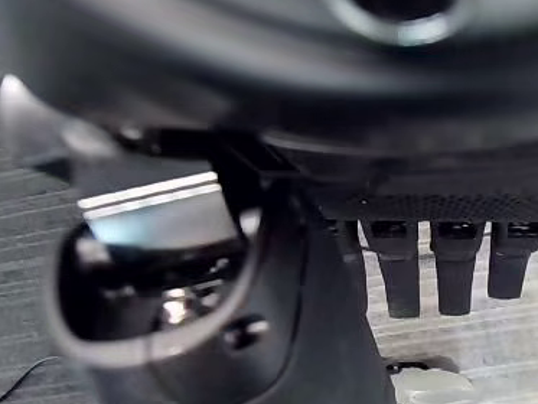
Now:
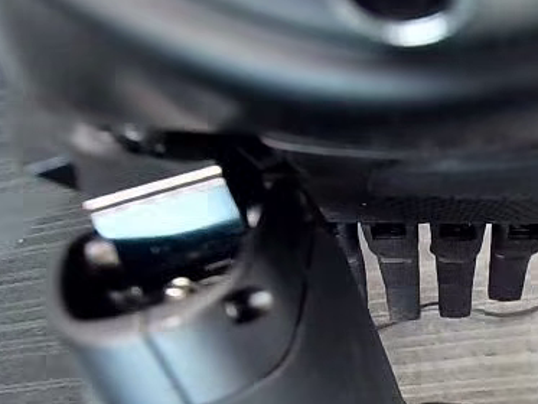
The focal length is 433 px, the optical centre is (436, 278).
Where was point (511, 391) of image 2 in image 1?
[425, 333]
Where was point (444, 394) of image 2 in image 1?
hidden
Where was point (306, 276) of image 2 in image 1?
on the gripper
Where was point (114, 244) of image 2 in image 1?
on the gripper
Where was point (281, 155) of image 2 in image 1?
on the gripper
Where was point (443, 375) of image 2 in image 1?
hidden
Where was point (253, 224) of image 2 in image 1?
on the gripper
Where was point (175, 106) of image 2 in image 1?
on the gripper
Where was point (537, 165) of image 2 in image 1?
on the gripper
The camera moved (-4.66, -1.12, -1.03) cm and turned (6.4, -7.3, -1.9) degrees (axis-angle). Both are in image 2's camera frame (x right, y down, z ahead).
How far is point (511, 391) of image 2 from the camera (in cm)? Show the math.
Match in image 1: (425, 333)
Lens distortion: small
With the camera's turn undone = (425, 333) rotated by (-6.4, 7.3, 1.9) degrees = (478, 384)
Shift in x = 478 - 511 = -33 px
Pixels from centre = 478 - 436 = 42 px
Depth = (focal length × move right - pixels from centre × move ahead) / shift = (433 × (-4.66) - 42 × (-1.03)) / (-33) = (-2017.78 - (-43.26)) / (-33) = -1974.52 / (-33) = 59.8 cm
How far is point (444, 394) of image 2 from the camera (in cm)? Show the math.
Match in image 1: hidden, so can't triangulate
Estimated depth ≈ 61.4 cm
